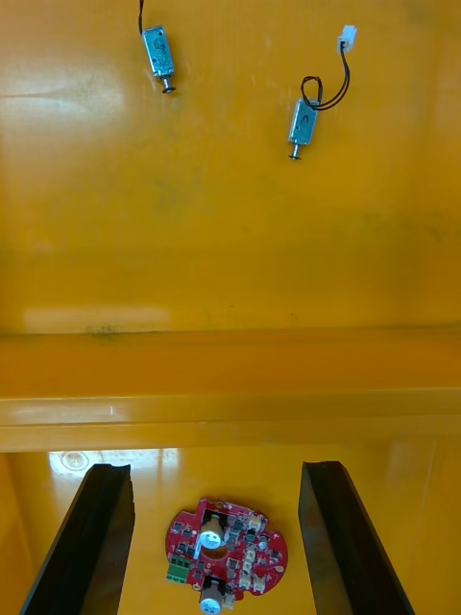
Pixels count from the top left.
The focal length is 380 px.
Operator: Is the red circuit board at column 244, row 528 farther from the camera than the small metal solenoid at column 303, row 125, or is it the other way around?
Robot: The red circuit board.
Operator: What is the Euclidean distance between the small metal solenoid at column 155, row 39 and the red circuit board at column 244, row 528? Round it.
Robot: 31 cm.
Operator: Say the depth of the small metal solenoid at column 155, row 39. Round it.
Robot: 18 cm.
